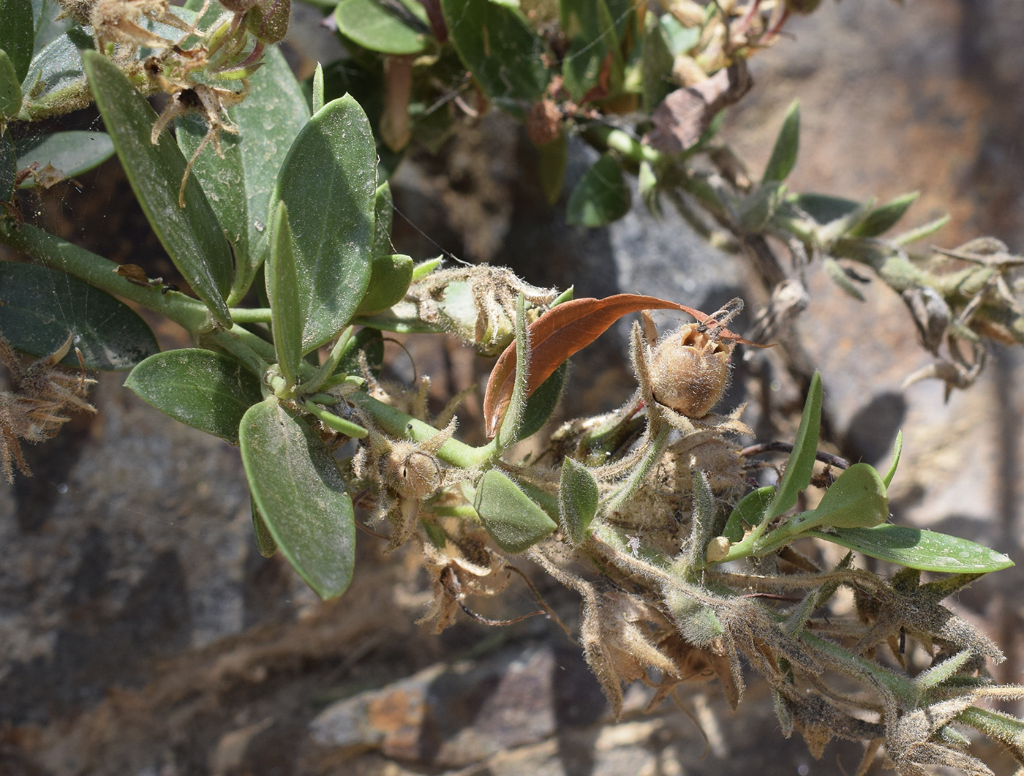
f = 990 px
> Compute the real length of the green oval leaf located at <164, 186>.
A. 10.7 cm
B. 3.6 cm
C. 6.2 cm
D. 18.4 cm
B
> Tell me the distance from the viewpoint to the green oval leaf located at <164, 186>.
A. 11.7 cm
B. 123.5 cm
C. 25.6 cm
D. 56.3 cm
A
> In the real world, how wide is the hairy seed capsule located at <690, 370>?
1.0 cm
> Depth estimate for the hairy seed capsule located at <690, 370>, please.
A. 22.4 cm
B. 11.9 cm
B
